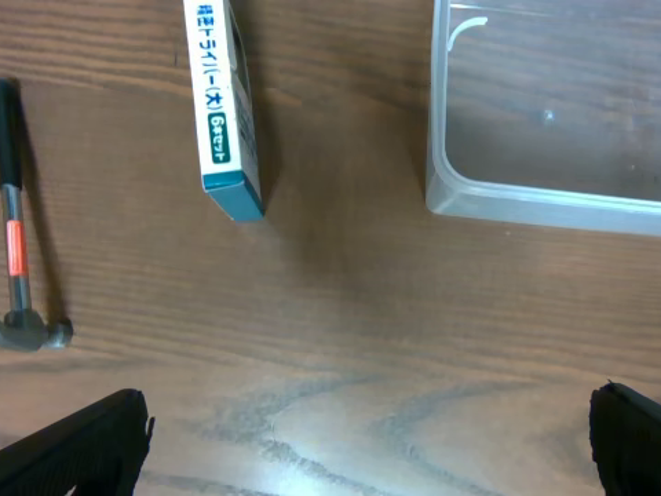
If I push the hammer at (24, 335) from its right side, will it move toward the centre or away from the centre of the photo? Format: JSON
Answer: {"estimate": "away from the centre"}
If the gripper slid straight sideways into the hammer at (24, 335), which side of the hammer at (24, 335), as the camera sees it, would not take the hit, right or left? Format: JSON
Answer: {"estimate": "left"}
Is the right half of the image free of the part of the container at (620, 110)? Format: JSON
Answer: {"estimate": "no"}
